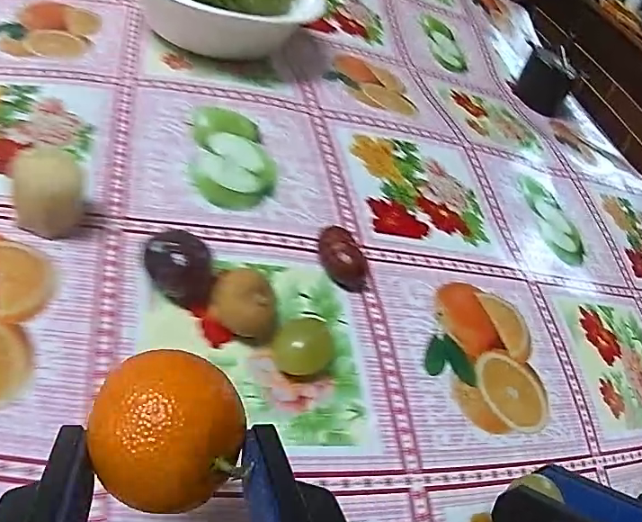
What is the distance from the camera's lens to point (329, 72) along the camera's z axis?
16.28 inches

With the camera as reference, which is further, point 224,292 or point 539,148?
point 539,148

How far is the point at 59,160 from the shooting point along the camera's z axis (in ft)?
0.689

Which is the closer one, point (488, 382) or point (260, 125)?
point (488, 382)

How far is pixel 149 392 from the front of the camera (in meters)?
0.102

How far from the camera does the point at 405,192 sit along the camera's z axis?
13.35 inches

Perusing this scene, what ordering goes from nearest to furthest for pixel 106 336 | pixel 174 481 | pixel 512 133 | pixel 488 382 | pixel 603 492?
1. pixel 174 481
2. pixel 603 492
3. pixel 106 336
4. pixel 488 382
5. pixel 512 133

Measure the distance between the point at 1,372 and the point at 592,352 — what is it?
1.037 feet

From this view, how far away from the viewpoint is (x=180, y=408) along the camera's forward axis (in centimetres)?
10.3

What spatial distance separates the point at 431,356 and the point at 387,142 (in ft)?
0.541

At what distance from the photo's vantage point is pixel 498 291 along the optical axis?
1.018 feet

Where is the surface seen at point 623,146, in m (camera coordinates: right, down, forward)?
(0.643, -0.236, 1.013)

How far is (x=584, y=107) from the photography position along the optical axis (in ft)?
3.690

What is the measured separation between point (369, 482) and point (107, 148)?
0.675ft

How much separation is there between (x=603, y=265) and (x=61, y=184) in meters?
0.370

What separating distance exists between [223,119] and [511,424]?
230mm

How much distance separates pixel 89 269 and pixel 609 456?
0.921ft

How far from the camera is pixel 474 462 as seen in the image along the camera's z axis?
0.741 ft

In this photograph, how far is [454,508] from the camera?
0.677 feet

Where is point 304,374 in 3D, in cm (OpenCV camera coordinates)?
(-0.6, 4.6, 22.2)

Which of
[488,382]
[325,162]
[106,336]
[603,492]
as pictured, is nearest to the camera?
[603,492]

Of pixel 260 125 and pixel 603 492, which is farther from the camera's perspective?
pixel 260 125

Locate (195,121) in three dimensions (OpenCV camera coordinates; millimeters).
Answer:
(-70, -81, 310)
